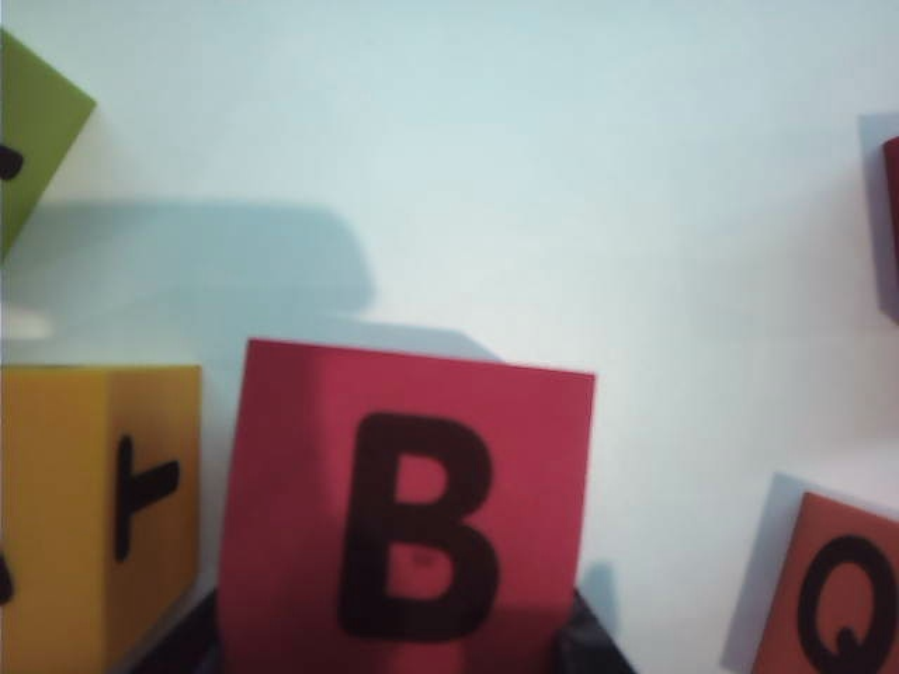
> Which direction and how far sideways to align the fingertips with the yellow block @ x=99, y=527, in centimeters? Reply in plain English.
Lining my fingers up with the yellow block @ x=99, y=527 takes a sideways move of 4.9 cm to the left.
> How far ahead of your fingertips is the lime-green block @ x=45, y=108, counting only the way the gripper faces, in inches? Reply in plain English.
In the gripper's forward direction, the gap from the tips to the lime-green block @ x=45, y=108 measures 3.0 in.
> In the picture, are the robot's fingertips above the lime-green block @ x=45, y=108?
No.
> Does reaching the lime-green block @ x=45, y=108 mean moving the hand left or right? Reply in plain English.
Aligning the TCP with the lime-green block @ x=45, y=108 requires a shift to the left.
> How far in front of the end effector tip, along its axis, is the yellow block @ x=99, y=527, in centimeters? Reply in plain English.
The approach-axis offset between the TCP and the yellow block @ x=99, y=527 is 1.0 cm.
